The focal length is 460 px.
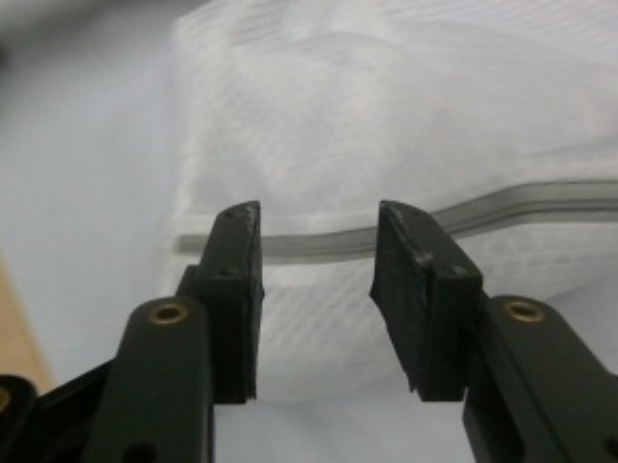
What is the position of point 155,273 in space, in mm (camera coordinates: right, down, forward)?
(-71, 20, 211)

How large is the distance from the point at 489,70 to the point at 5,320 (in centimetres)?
27.0

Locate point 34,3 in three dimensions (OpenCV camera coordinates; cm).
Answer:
(-21.9, -18.3, 35.5)

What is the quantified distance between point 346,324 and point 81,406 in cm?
12.5

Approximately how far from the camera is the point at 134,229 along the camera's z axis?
0.226 m

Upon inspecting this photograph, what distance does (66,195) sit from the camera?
244mm

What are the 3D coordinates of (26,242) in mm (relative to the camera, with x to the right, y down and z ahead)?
(-147, 6, 232)

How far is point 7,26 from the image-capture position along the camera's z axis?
1.133 ft

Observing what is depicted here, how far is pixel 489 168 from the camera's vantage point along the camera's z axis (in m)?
0.208

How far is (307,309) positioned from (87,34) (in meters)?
0.270

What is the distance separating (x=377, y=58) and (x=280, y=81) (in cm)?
5.5

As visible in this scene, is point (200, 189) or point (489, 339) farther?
point (200, 189)

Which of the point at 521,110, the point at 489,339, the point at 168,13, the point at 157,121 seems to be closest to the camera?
the point at 489,339

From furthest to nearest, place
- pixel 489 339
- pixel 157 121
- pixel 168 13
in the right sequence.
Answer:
pixel 168 13 > pixel 157 121 > pixel 489 339

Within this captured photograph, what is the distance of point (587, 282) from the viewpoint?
0.586 ft

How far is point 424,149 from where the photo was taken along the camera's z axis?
0.222 meters

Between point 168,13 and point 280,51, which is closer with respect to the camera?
point 280,51

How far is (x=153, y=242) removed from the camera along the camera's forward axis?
0.722 feet

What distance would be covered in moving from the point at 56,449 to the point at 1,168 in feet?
0.857

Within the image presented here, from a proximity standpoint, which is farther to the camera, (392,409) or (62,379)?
(62,379)

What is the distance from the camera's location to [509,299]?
0.075 metres

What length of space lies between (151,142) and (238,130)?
5.1 centimetres

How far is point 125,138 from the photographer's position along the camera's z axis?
10.20 inches
